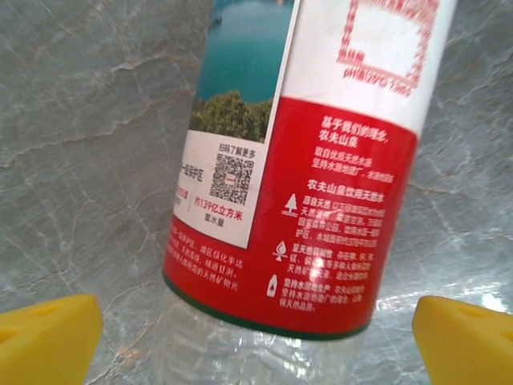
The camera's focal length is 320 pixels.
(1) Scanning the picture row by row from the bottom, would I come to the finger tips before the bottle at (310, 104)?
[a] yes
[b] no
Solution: a
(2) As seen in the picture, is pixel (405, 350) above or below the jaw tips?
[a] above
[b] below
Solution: b
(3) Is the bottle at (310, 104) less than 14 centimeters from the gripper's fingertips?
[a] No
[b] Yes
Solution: b
